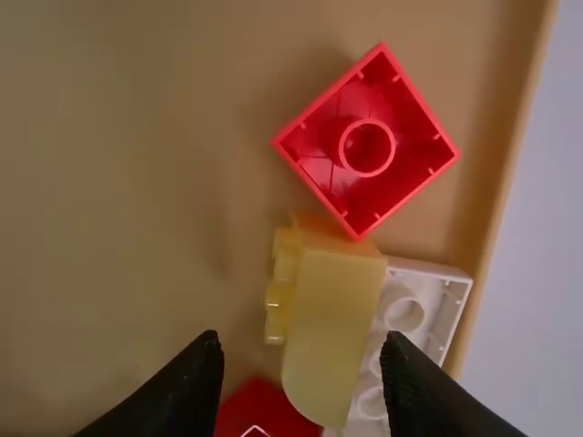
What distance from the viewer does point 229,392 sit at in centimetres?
12.2

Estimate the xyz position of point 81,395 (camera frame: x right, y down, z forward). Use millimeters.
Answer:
(-73, 58, 118)

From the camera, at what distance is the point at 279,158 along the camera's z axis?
0.329ft

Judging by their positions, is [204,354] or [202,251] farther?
[202,251]

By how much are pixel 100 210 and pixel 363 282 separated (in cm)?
7.6

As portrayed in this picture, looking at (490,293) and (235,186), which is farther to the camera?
(490,293)

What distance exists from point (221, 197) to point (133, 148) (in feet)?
0.088

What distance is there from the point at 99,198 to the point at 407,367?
3.57 inches

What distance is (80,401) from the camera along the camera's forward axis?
119 millimetres

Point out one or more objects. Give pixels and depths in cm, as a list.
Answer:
- yellow round-ended brick [333,318]: 8.4 cm
- wooden tray [109,183]: 9.8 cm

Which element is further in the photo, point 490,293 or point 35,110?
point 490,293

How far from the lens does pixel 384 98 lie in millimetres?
93

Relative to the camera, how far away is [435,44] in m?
0.094

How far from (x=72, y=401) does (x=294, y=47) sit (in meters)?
0.133

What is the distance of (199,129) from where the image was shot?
9.6 centimetres

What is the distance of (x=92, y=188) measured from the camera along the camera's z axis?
0.098 meters

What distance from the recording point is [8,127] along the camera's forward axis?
9.2 cm

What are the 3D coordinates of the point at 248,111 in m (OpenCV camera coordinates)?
(-0.014, -0.030, 0.096)
